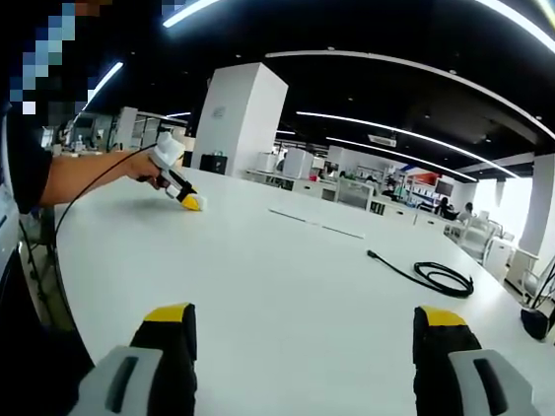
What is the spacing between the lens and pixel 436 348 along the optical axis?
0.167 ft

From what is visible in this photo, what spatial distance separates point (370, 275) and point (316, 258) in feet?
0.320

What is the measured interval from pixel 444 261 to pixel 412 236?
0.856 feet

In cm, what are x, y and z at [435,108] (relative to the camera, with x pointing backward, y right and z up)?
(-270.9, 280.8, 191.0)

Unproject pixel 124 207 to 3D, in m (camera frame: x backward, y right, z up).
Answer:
(-0.409, -0.375, 0.007)

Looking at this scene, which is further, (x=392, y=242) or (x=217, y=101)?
(x=217, y=101)

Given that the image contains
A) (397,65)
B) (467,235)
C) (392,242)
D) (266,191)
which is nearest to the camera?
(392,242)

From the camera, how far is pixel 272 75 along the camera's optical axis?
3206 mm

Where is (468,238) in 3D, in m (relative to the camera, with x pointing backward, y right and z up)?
(-1.637, 2.185, -0.321)

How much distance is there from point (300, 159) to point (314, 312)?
103.81 inches

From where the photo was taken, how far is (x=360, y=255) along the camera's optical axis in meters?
0.402

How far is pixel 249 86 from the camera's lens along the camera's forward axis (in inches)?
116.24

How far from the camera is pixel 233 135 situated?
3.128 m

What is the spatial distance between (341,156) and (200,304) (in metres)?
5.768

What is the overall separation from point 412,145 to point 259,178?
434.2 centimetres

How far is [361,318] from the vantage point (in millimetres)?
197

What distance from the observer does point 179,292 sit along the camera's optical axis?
0.637 ft

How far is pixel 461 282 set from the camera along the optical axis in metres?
0.301

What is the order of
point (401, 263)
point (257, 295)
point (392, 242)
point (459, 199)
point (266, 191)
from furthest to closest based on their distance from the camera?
1. point (459, 199)
2. point (266, 191)
3. point (392, 242)
4. point (401, 263)
5. point (257, 295)

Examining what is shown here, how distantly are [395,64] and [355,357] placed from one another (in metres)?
3.279

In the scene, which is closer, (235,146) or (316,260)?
(316,260)

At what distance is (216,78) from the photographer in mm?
3241

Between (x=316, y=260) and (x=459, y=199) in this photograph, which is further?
(x=459, y=199)
